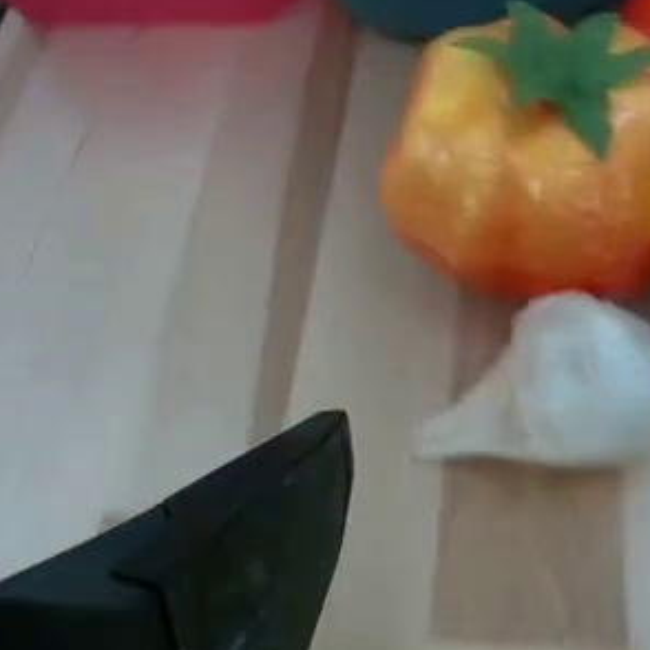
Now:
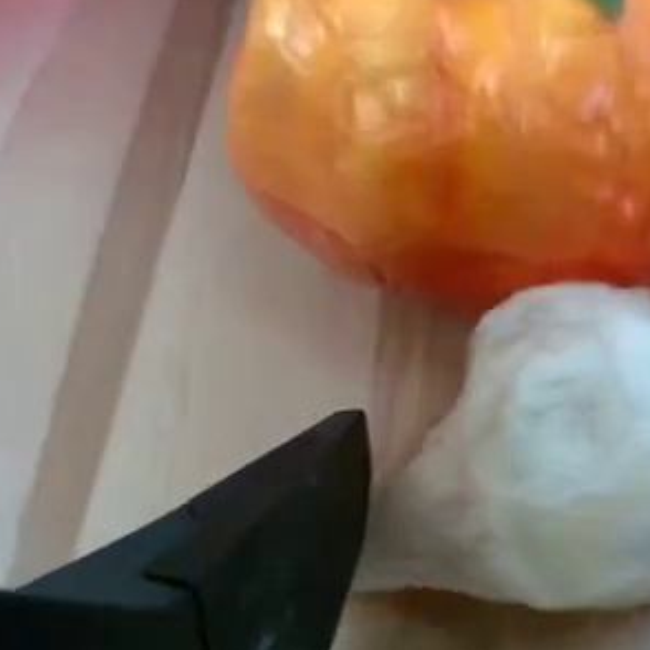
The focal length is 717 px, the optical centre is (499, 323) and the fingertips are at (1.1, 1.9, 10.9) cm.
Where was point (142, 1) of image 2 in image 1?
[287, 57]
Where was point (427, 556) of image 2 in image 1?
[486, 436]
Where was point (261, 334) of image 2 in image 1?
[387, 305]
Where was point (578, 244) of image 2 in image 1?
[579, 273]
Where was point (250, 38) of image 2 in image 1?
[403, 153]
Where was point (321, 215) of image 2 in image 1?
[439, 250]
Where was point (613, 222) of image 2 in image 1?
[599, 263]
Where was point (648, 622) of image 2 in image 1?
[609, 479]
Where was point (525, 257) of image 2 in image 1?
[549, 277]
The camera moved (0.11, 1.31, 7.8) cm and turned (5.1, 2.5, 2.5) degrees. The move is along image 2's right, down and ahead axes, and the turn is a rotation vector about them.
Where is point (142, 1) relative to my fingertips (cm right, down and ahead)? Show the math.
Same point in image 1: (287, 57)
Lens distortion: small
With the camera's turn undone = (287, 57) rotated by (-5.1, -2.5, -2.5) degrees = (249, 134)
Shift in y = 134 − 1 = 133 px
Pixels from centre = 134 − 323 = -189 px
Depth = (focal length × move down − pixels from centre × move ahead) / shift = (717 × 1.31 − (-189) × 7.8) / 133 = (939.27 − (-1474.2)) / 133 = 2413.47 / 133 = 18.1 cm
Right of the camera = (x − centre x) × depth / focal length = (142 − 499) × 18.1 / 717 = -9.0 cm
Down from the camera = (y − centre y) × depth / focal length = (1 − 323) × 18.1 / 717 = -8.1 cm
From the fingertips = (right, down, depth) − fingertips = (-9.0, -8.1, 18.1) − (1.1, 1.9, 10.9) = (-10.1, -10.0, 7.2) cm
Between the fingers? no
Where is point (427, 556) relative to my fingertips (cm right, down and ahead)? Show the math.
Same point in image 1: (486, 436)
Lens distortion: small
With the camera's turn undone = (486, 436) rotated by (-5.1, -2.5, -2.5) degrees = (461, 504)
Shift in y = 504 − 556 = -52 px
Pixels from centre = 504 − 323 = 181 px
Depth = (focal length × move down − pixels from centre × move ahead) / shift = (717 × 1.31 − 181 × 7.8) / (-52) = (939.27 − 1411.8) / (-52) = -472.53 / (-52) = 9.1 cm
Right of the camera = (x − centre x) × depth / focal length = (427 − 499) × 9.1 / 717 = -0.9 cm
Down from the camera = (y − centre y) × depth / focal length = (556 − 323) × 9.1 / 717 = 3.0 cm
From the fingertips = (right, down, depth) − fingertips = (-0.9, 3.0, 9.1) − (1.1, 1.9, 10.9) = (-2.0, 1.1, -1.8) cm
Between the fingers? yes
